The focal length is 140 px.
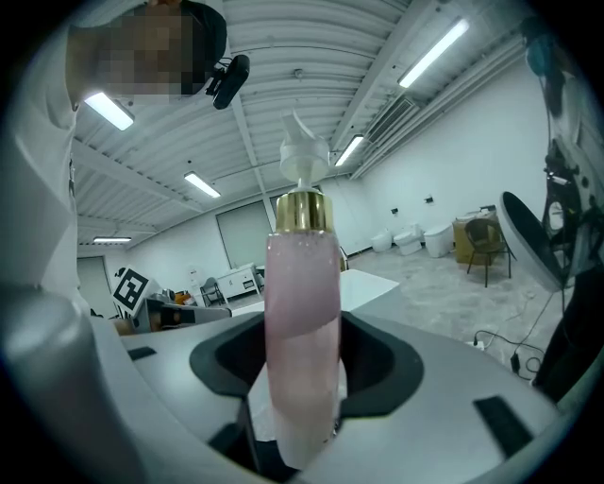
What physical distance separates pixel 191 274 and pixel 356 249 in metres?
5.39

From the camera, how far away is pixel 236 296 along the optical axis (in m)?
4.09

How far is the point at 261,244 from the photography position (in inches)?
173.57

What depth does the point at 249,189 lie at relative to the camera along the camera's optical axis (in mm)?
4014

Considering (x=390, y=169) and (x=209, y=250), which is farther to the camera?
(x=209, y=250)

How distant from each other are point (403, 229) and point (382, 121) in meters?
2.56

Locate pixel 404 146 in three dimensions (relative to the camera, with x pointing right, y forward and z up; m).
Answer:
(2.385, 2.649, 2.315)

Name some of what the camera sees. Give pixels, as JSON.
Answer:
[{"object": "pink pump bottle", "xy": [300, 350]}]

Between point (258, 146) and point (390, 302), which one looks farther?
point (258, 146)

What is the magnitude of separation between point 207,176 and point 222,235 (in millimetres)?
2097

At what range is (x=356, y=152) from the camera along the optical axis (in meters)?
3.52

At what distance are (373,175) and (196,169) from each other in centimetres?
471.4

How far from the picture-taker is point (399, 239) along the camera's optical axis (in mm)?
3018

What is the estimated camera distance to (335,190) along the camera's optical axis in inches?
186.81

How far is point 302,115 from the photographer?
1877mm

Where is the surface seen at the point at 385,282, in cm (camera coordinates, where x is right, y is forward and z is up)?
(66.1, 106.8, -31.9)

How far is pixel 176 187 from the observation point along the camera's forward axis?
92.98 inches
